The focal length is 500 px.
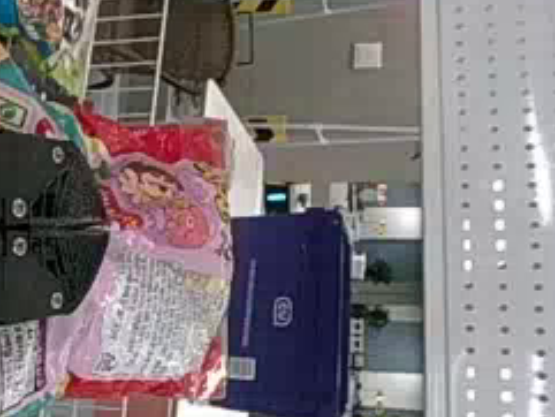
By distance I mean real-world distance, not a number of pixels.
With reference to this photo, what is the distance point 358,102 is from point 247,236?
114.8cm

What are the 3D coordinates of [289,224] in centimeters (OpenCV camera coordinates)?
(3.0, 4.3, 131.4)

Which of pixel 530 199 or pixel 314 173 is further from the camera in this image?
pixel 314 173

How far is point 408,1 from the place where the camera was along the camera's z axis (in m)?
2.317

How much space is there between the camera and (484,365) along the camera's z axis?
0.367 metres

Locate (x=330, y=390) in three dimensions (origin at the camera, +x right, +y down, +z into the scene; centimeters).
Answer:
(12.4, 42.9, 116.5)

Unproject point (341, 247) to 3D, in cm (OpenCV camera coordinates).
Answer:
(16.2, 10.0, 126.1)

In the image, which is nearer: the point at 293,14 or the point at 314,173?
the point at 293,14

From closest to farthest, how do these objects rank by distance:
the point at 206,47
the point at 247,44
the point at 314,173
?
the point at 206,47 → the point at 247,44 → the point at 314,173

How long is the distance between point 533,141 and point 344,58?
2014mm

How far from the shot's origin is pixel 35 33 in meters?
0.404

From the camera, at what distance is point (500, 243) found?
388 mm

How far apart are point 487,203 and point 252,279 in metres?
0.959

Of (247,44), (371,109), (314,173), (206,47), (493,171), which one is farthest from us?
(314,173)

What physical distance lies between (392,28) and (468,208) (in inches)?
82.70

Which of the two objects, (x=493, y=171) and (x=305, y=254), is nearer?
(x=493, y=171)

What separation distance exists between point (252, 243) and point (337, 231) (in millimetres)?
231

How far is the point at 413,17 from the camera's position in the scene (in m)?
2.293

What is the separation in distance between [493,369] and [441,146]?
7.02 inches

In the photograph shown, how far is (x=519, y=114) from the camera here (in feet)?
1.339

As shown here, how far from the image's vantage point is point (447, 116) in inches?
16.43

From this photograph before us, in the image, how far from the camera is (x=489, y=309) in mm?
375

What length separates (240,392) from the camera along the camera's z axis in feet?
4.030
